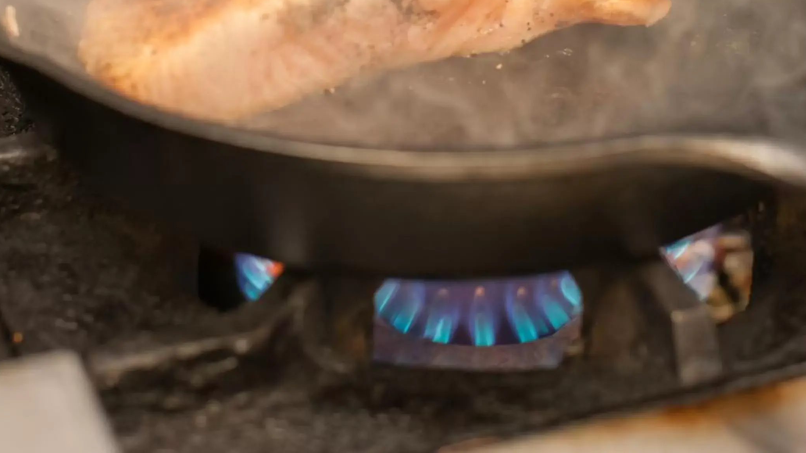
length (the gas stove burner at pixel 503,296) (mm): 148
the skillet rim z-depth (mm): 396
